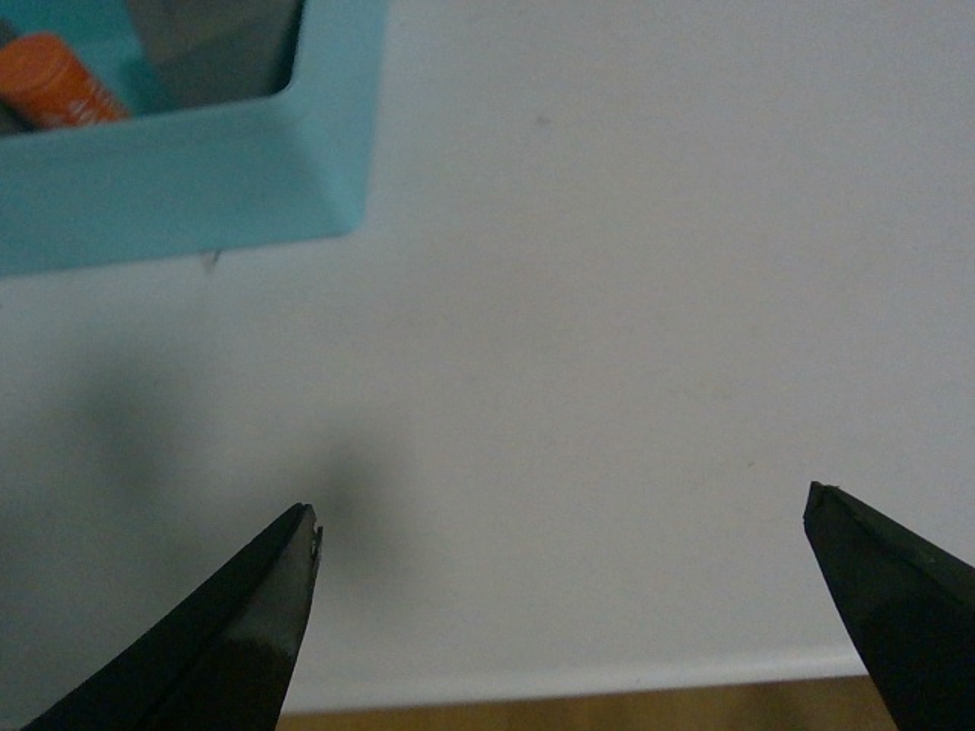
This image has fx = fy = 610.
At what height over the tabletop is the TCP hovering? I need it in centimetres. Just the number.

17.1

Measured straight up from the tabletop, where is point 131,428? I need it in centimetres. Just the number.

0.0

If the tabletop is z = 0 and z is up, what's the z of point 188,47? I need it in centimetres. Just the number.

8.2

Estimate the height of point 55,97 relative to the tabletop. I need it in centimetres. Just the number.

7.5

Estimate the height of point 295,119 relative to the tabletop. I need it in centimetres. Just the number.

9.1

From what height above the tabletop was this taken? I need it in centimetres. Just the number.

27.2

